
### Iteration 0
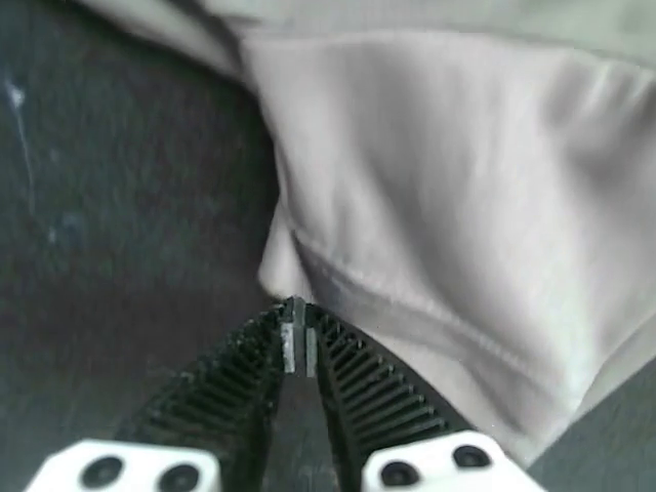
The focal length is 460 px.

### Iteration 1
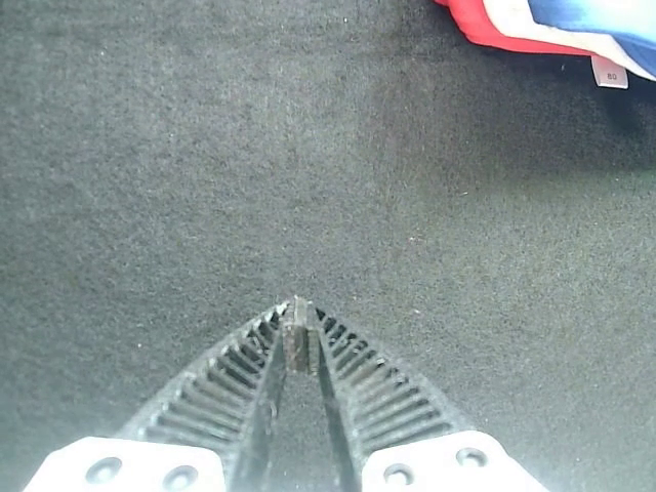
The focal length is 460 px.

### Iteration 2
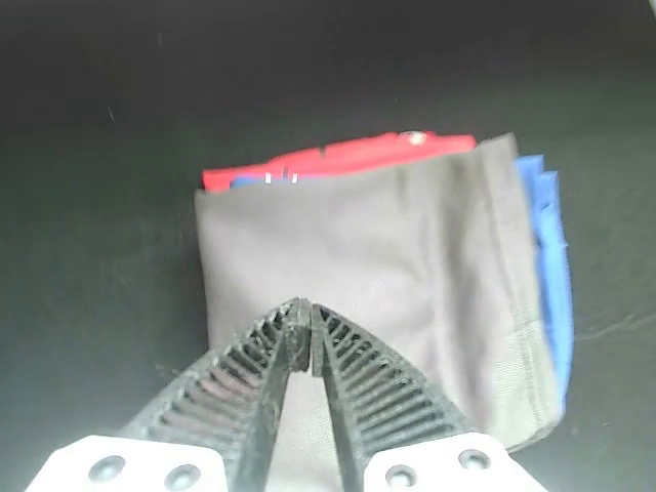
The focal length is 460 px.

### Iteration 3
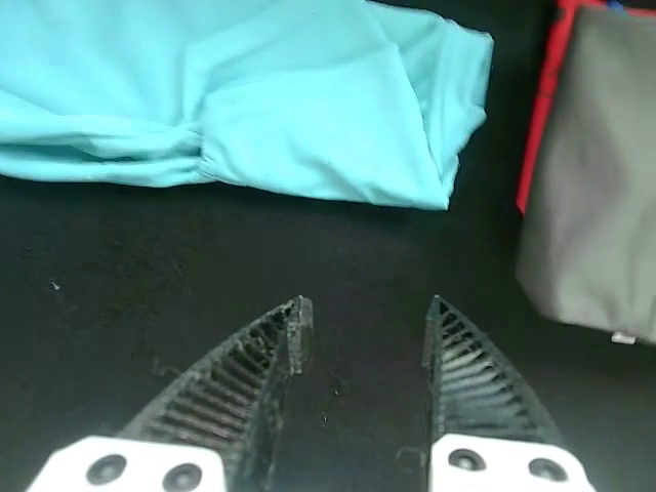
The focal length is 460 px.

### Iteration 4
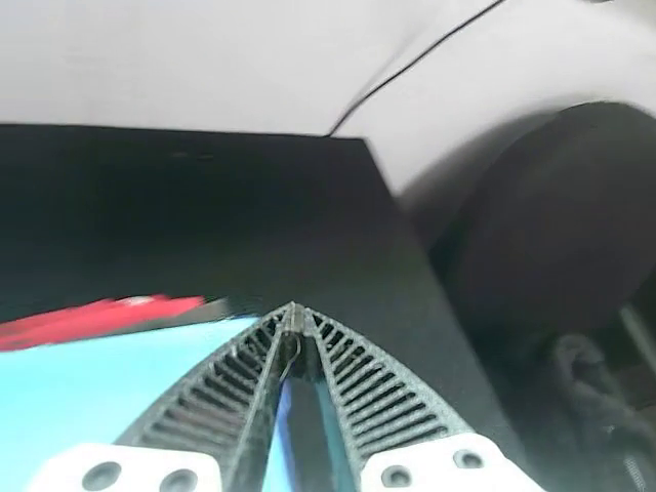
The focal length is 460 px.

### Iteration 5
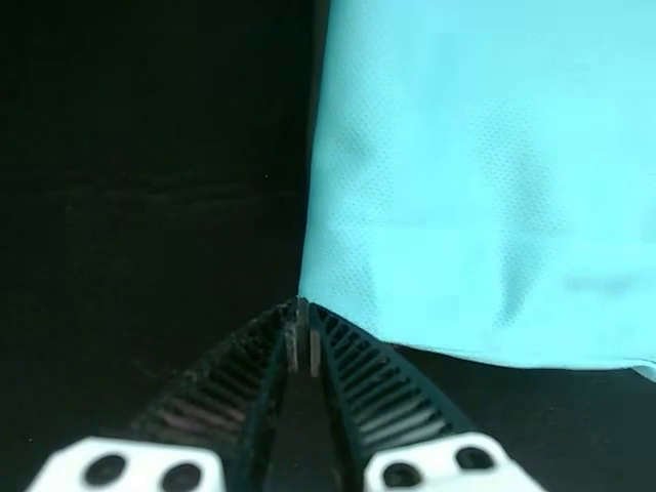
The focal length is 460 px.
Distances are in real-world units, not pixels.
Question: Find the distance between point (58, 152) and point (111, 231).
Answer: 0.04 m

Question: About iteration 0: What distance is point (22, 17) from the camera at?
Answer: 0.11 m

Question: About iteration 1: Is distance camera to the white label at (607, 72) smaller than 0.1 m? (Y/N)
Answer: N

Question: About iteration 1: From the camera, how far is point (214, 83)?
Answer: 0.17 m

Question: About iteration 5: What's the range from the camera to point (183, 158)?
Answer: 0.21 m

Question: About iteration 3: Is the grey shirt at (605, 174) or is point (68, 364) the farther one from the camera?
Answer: point (68, 364)

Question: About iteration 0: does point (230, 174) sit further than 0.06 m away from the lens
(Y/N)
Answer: Y

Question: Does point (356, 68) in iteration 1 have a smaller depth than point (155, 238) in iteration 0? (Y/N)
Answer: N

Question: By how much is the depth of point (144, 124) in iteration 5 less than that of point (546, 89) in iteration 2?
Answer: 0.17 m

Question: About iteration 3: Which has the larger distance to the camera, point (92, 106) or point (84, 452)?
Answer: point (92, 106)

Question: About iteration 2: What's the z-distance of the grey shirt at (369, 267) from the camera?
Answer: 0.26 m

